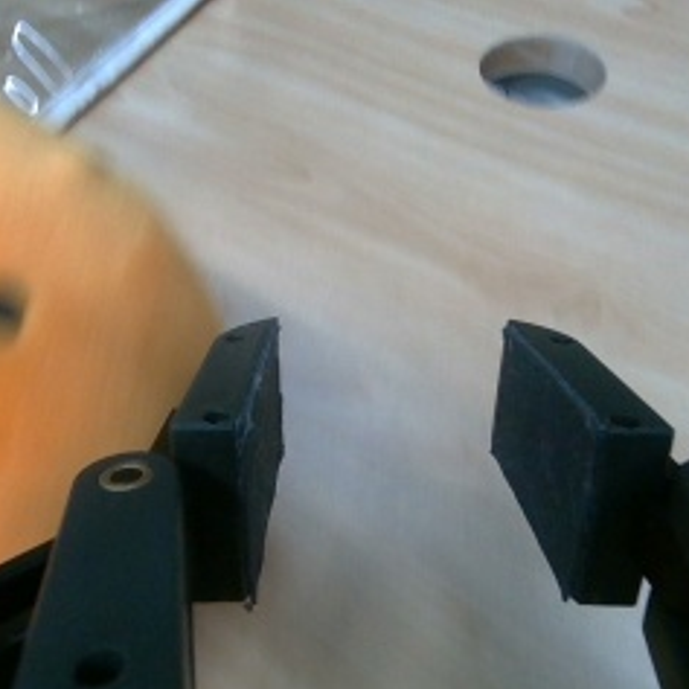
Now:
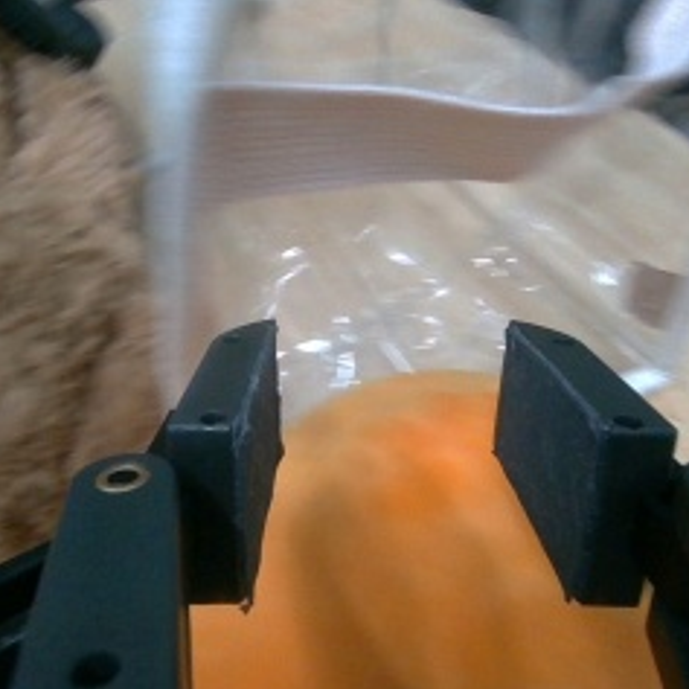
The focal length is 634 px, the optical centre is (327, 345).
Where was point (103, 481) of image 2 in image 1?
on the gripper
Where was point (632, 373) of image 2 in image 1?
[255, 153]
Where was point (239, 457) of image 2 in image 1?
on the gripper
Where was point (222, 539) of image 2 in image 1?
on the gripper
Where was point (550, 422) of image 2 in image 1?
on the gripper
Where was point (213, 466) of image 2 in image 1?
on the gripper
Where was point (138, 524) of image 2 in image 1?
on the gripper
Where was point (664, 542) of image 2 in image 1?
on the gripper
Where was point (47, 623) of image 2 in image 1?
on the gripper
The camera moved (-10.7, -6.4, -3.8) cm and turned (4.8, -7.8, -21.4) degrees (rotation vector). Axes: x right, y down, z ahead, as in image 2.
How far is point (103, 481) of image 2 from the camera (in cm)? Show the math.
In image 1: it moves with the camera, so can't triangulate
Depth by eye ≈ 6.8 cm
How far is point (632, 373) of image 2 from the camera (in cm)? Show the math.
In image 1: (255, 153)
Lens distortion: small
Without the rotation = (255, 153) rotated by (-4.8, 7.8, 21.4) degrees = (404, 212)
Disparity in x = 404 - 632 = -228 px
Pixels from centre = 404 - 327 = 77 px
Depth = (focal length * move right - pixels from centre * move ahead) / disparity = (634 * (-10.7) - 77 * (-3.8)) / (-228) = (-6783.8 - (-292.6)) / (-228) = -6491.2 / (-228) = 28.5 cm
